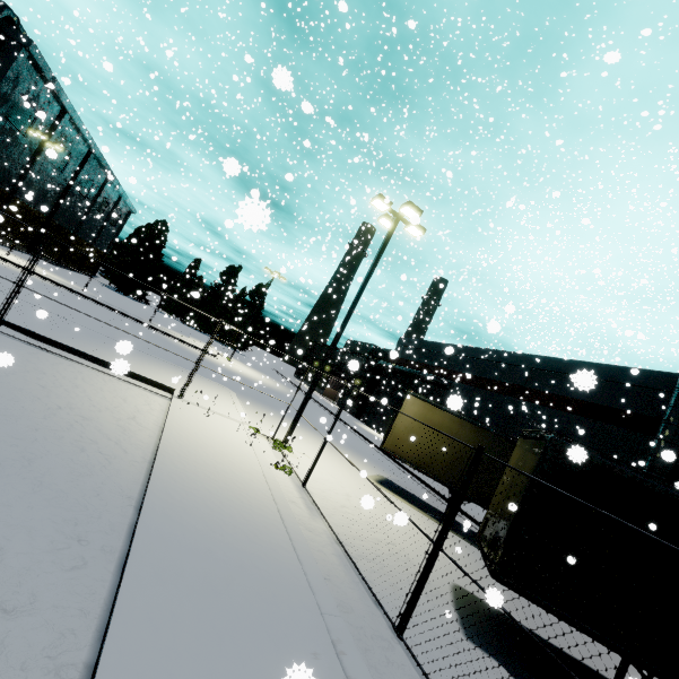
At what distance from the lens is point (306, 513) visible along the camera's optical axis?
817cm

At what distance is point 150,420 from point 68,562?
571cm

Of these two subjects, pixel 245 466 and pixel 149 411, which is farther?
pixel 149 411

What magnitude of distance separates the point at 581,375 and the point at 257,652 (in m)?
4.14

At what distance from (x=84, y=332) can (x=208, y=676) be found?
15427 mm

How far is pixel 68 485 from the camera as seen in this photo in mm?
5113

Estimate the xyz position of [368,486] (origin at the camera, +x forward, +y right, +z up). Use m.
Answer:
(13.99, 1.16, -5.78)

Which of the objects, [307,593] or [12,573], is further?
[307,593]

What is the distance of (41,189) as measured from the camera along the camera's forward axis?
4181 cm

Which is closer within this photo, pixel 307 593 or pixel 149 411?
pixel 307 593

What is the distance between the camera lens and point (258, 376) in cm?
3591

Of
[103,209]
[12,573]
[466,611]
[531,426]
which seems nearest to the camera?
[12,573]

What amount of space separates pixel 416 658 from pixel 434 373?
101 feet

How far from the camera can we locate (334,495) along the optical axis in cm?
1046

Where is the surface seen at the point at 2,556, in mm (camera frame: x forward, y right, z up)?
(3546, -3292, -2131)

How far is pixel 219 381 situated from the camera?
21543 mm

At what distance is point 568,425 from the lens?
71.1ft

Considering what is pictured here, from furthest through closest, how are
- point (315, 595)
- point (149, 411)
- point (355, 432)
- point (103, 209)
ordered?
point (103, 209) → point (355, 432) → point (149, 411) → point (315, 595)

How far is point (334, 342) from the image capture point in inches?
542

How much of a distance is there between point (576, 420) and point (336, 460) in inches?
612

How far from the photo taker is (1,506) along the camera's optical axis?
13.7 feet

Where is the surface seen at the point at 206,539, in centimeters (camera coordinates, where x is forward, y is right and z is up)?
(511, -189, -286)

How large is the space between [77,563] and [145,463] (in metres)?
3.06
